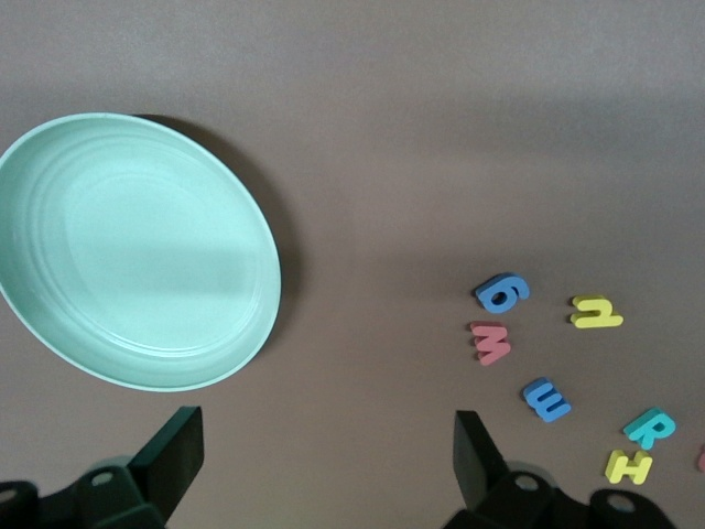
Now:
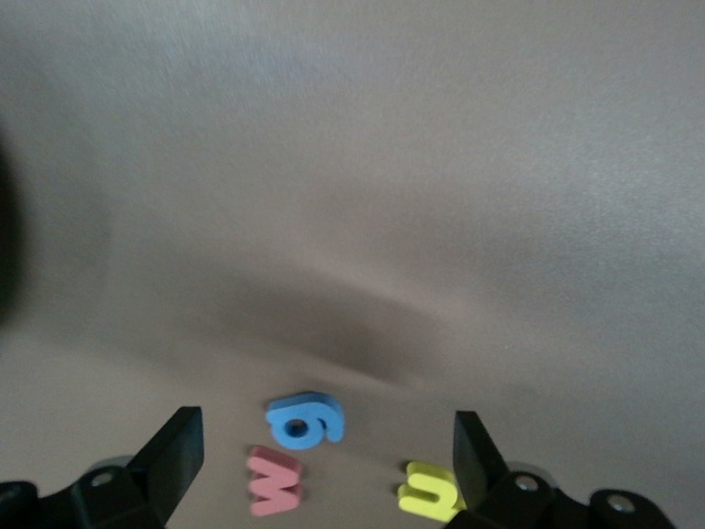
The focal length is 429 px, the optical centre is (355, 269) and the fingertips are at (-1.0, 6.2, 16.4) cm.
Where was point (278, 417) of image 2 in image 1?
[485, 295]
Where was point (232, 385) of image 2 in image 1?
[450, 287]
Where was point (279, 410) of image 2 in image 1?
[485, 291]
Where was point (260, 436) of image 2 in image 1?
[476, 313]
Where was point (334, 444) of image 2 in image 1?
[525, 300]
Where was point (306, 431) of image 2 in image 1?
[506, 298]
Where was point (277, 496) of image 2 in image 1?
[496, 347]
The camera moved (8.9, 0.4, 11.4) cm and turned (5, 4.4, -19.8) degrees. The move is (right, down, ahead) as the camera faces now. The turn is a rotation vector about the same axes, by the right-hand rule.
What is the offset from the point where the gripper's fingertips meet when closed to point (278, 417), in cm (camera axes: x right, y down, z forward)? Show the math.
Same point in image 1: (485, 295)
Lens distortion: small
With the camera's turn undone = (485, 295) rotated by (-5, -4.4, 19.8) degrees = (429, 368)
Parallax in x = 429 - 278 = 151 px
Pixels from centre = 429 - 355 = 74 px
Depth = (focal length × move right - pixels from centre × move ahead) / parallax = (429 × 8.9 - 74 × 11.4) / 151 = (3818.1 - 843.6) / 151 = 2974.5 / 151 = 19.7 cm
Right of the camera = (x - centre x) × depth / focal length = (278 - 355) × 19.7 / 429 = -3.5 cm
Down from the camera = (y - centre y) × depth / focal length = (417 - 269) × 19.7 / 429 = 6.8 cm
Offset = (right, down, depth) - fingertips = (-3.5, 6.8, 19.7) - (-1.0, 6.2, 16.4) = (-2.5, 0.6, 3.3) cm
Between the fingers? no
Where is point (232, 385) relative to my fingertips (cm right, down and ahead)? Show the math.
Same point in image 1: (450, 287)
Lens distortion: small
With the camera's turn undone = (450, 287) rotated by (-5, -4.4, 19.8) degrees = (399, 349)
Parallax in x = 399 - 232 = 167 px
Pixels from centre = 399 - 355 = 44 px
Depth = (focal length × move right - pixels from centre × move ahead) / parallax = (429 × 8.9 - 44 × 11.4) / 167 = (3818.1 - 501.6) / 167 = 3316.5 / 167 = 19.9 cm
Right of the camera = (x - centre x) × depth / focal length = (232 - 355) × 19.9 / 429 = -5.7 cm
Down from the camera = (y - centre y) × depth / focal length = (385 - 269) × 19.9 / 429 = 5.4 cm
Offset = (right, down, depth) - fingertips = (-5.7, 5.4, 19.9) - (-1.0, 6.2, 16.4) = (-4.7, -0.8, 3.5) cm
Between the fingers? no
